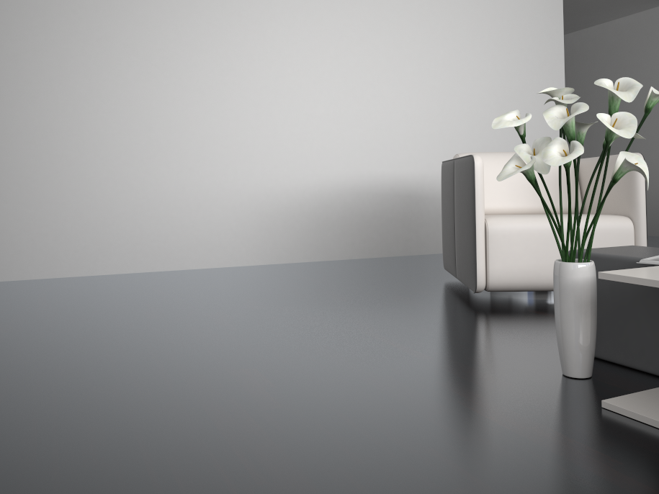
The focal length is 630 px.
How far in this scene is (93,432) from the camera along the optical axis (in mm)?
1436

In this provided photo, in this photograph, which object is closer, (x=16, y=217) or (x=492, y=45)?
(x=16, y=217)

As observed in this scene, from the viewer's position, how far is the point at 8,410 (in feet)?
5.18

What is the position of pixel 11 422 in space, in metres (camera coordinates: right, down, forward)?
(-0.71, 0.39, 1.50)

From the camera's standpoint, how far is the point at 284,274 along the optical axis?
389 centimetres

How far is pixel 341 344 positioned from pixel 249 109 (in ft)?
8.10

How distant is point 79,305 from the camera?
115 inches

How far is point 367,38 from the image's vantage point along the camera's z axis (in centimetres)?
452

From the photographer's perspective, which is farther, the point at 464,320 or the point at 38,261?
the point at 38,261

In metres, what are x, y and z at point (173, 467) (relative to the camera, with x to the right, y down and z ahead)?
(-0.29, 0.41, 1.26)

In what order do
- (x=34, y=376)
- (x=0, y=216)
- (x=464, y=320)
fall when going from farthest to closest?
1. (x=0, y=216)
2. (x=464, y=320)
3. (x=34, y=376)

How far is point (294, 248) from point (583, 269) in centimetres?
288

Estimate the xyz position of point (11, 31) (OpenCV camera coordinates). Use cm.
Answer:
(-186, -126, 361)

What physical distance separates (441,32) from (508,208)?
207cm

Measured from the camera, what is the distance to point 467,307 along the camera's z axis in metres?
2.77

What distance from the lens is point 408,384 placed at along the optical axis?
173 centimetres

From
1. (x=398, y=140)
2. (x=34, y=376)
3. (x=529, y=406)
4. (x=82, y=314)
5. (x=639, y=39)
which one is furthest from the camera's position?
(x=639, y=39)

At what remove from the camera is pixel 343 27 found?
4436 millimetres

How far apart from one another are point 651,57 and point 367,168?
3.52 metres

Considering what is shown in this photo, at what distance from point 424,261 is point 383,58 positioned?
1527 millimetres

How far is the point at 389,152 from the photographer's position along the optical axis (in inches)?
184

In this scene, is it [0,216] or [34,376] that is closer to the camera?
[34,376]

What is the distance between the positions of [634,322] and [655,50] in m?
5.29
